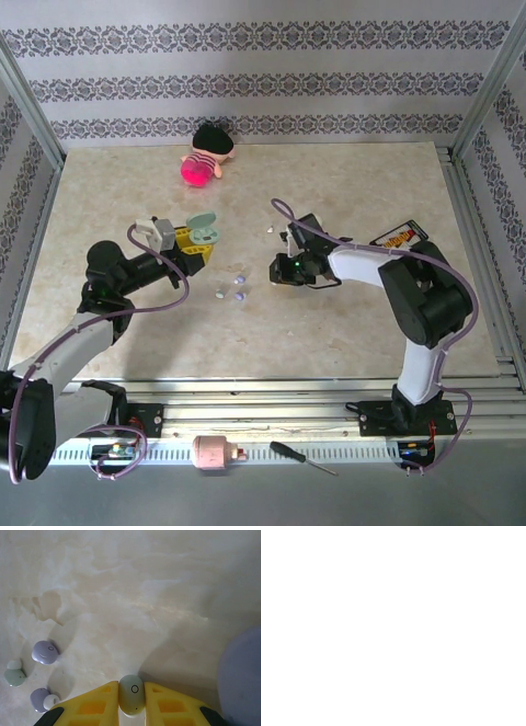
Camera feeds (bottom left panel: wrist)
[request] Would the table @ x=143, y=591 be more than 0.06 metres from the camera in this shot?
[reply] yes
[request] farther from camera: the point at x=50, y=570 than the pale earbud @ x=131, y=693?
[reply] yes
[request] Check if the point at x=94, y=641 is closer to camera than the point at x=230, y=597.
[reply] no
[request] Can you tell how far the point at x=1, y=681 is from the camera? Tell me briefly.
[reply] Depth: 0.199 metres.
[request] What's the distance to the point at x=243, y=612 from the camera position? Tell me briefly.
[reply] The point at x=243, y=612 sits about 0.069 metres away.
